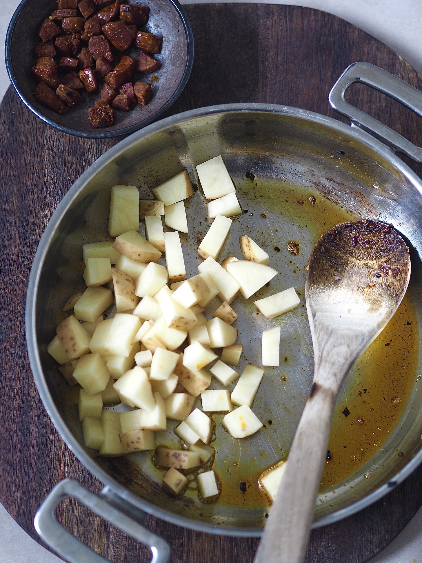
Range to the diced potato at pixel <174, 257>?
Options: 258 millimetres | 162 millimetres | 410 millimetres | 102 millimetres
410 millimetres
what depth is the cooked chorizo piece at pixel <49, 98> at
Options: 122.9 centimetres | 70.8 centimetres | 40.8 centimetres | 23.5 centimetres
40.8 centimetres
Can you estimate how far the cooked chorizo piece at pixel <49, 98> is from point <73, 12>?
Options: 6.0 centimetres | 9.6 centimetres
6.0 centimetres
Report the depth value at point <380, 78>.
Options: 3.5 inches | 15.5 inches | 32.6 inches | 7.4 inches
15.5 inches
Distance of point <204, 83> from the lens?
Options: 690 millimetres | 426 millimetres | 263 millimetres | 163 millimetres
426 millimetres
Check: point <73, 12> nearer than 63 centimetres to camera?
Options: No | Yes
Yes
